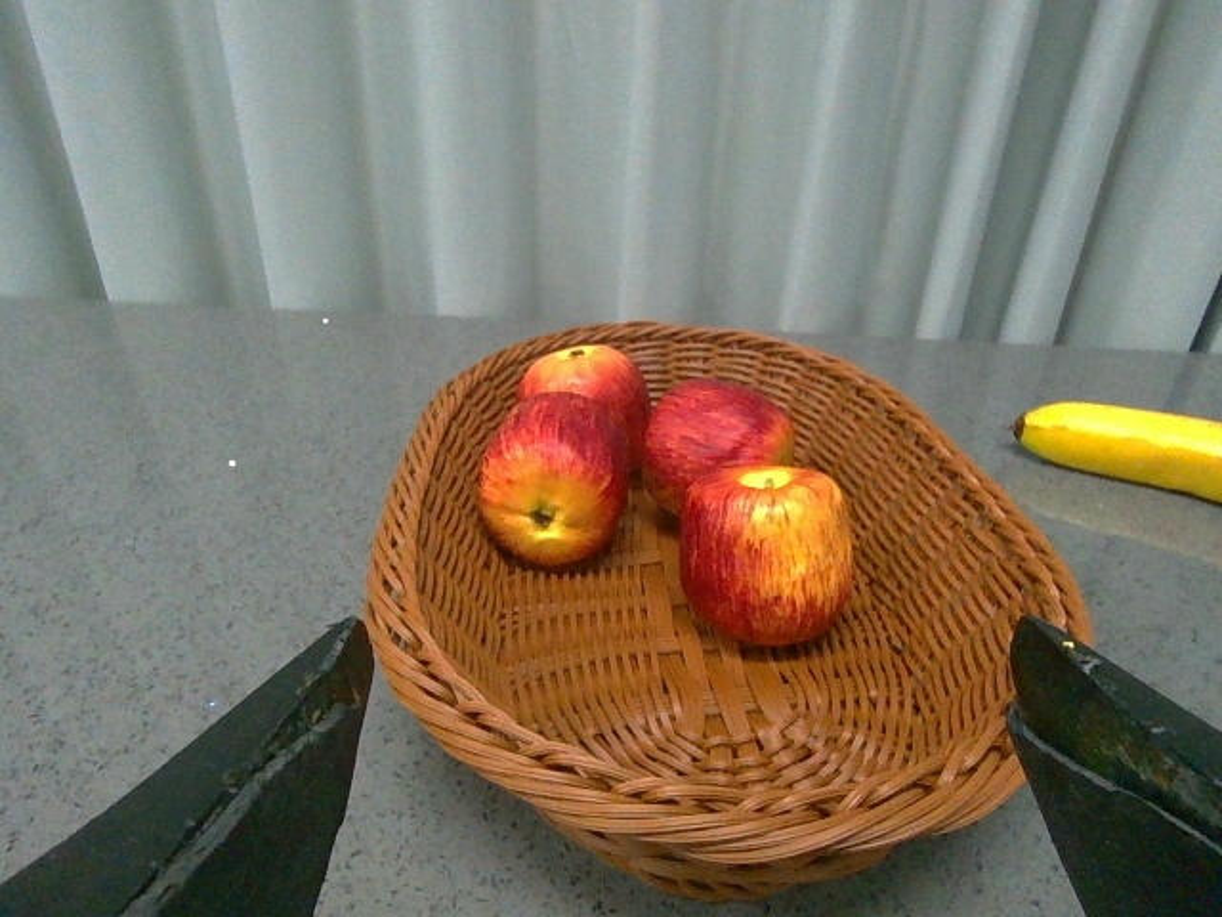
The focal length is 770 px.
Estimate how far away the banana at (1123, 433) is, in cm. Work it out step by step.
Physical size: about 4.1 cm
Edges: (1114, 476), (1130, 407)
Size in pixels = sqrt((1130 - 1114)^2 + (476 - 407)^2) = 71 px
Depth = focal length * physical size / size in pixels = 770 * 4.1 / 71 = 44.5 cm
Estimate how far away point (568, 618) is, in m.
0.31
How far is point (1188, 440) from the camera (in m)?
0.42
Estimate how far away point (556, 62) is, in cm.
60.2
